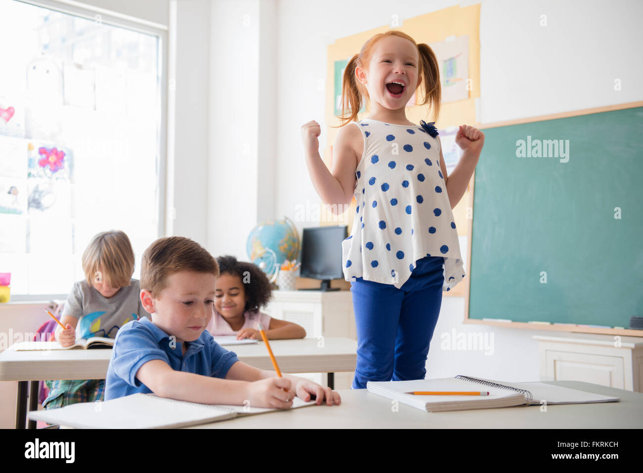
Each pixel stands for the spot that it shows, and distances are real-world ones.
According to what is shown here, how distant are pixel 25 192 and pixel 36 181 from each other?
0.34 feet

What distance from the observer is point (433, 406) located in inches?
31.8

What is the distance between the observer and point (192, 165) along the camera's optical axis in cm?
468

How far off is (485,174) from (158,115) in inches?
109

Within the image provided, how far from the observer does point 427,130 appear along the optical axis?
1487 mm

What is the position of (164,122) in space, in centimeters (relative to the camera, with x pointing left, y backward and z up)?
(129, -462, 94)

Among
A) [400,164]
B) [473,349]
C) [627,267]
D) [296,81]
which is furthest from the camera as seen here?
[296,81]

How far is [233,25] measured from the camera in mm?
4613

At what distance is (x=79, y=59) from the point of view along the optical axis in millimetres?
4113

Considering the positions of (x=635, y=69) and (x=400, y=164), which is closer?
(x=400, y=164)

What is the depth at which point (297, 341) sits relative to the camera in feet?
7.23

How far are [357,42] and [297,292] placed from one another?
1816 mm

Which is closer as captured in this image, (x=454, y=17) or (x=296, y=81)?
(x=454, y=17)

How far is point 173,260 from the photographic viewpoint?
113 cm

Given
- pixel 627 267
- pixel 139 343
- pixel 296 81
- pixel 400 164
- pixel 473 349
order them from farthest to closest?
pixel 296 81 → pixel 473 349 → pixel 627 267 → pixel 400 164 → pixel 139 343

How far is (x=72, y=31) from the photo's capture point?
4.12 metres

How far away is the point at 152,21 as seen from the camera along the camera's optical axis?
4496 millimetres

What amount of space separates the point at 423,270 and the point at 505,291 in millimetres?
1843

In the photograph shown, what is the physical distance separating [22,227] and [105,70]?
134 cm

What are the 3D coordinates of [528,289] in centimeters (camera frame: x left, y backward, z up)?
(-108, -292, -28)

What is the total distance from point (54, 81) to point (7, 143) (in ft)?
1.84

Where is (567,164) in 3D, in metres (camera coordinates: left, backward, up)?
(-1.25, -2.85, 0.37)
